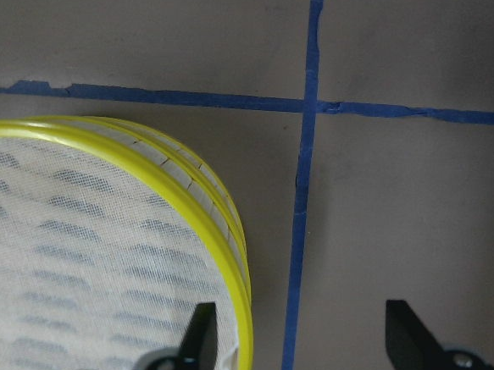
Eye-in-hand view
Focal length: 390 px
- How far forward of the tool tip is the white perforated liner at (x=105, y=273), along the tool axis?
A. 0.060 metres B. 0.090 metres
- A
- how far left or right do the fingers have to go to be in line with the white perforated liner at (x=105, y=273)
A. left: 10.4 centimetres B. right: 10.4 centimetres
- A
